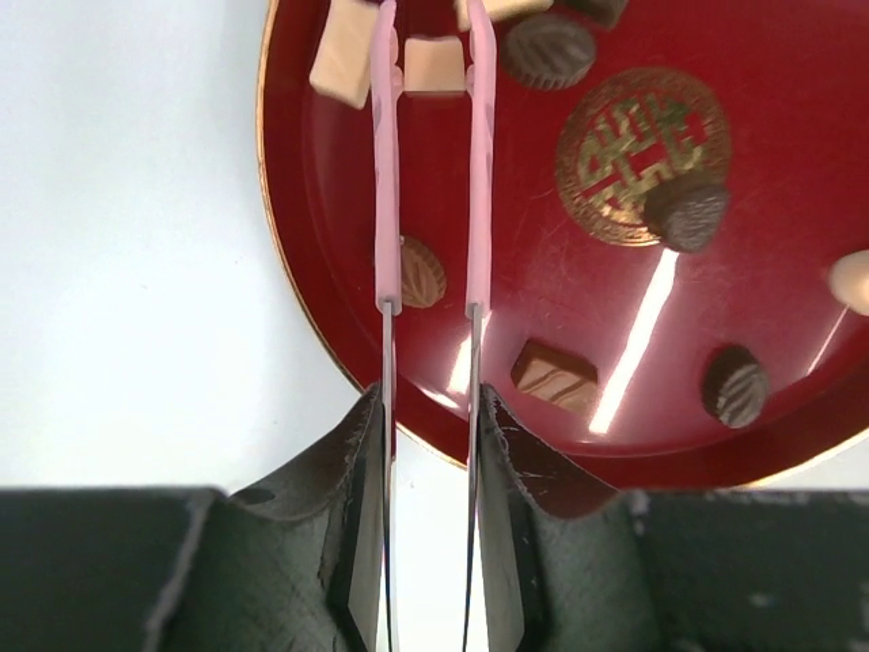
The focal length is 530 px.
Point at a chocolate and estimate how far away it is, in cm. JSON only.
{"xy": [737, 381], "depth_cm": 22.9}
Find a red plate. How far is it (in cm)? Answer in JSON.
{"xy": [743, 88], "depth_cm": 20.5}
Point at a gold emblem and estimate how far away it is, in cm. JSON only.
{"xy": [649, 125], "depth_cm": 21.0}
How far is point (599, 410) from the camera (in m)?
0.252
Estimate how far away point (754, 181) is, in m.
0.216
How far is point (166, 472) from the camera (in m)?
0.281
